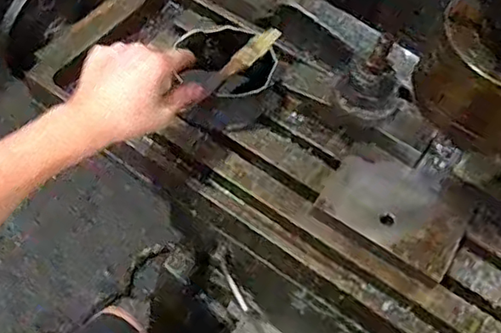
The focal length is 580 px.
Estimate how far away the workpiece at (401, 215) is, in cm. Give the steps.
Edges: (327, 177), (458, 248)
Physical size ≈ 14.4 cm
Apparent size = √((458 − 327)² + (248 − 177)²) = 149 px
Depth = focal length × physical size ÷ apparent size = 580 × 14.4 ÷ 149 = 56.1 cm
